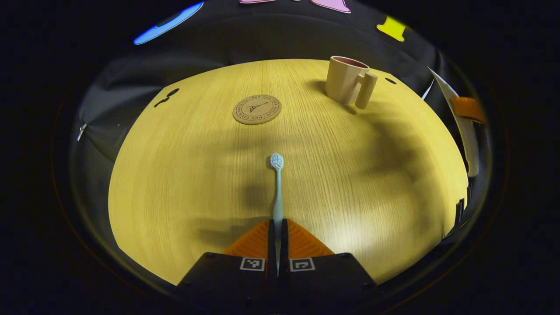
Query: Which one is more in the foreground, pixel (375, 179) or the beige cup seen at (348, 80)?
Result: pixel (375, 179)
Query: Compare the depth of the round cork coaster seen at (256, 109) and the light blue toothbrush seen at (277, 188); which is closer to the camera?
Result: light blue toothbrush
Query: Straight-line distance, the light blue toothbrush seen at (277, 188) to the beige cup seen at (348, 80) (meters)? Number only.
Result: 0.229
